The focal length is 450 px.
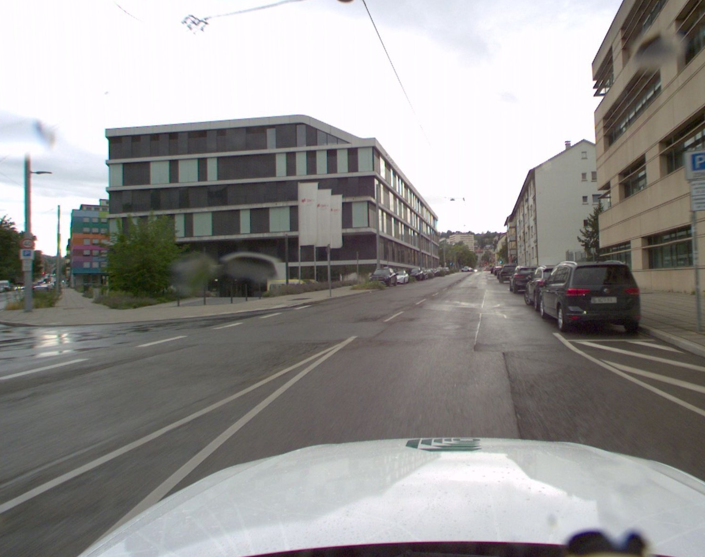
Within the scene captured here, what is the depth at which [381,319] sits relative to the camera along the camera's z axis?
14127mm

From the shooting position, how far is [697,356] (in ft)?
21.4

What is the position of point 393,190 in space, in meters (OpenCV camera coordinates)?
(6.32, -12.76, 66.02)

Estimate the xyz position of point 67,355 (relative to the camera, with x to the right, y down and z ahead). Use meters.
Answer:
(-5.75, 1.55, 10.78)

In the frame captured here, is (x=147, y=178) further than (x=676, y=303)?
Yes

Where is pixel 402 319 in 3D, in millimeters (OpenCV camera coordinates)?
(1626, 1240, 13996)

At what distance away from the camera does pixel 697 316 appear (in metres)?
10.0

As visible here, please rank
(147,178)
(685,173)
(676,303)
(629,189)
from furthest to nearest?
1. (147,178)
2. (629,189)
3. (676,303)
4. (685,173)

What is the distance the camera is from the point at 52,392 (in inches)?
284

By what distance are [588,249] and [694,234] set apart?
90.1 ft

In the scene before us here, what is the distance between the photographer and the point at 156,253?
33.3 m

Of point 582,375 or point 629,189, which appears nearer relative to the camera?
point 582,375

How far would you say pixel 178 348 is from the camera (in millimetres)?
10930

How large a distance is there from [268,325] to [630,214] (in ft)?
68.9

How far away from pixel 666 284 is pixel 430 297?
444 inches

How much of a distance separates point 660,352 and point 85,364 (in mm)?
10236

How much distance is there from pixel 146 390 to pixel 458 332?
647 centimetres

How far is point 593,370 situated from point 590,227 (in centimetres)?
4951

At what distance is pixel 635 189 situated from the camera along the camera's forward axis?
81.6 ft

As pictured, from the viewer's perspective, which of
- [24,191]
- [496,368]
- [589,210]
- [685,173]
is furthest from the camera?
[589,210]

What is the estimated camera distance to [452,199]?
147 feet

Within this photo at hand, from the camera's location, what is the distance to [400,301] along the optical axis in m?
21.2

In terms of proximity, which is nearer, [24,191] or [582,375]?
[582,375]
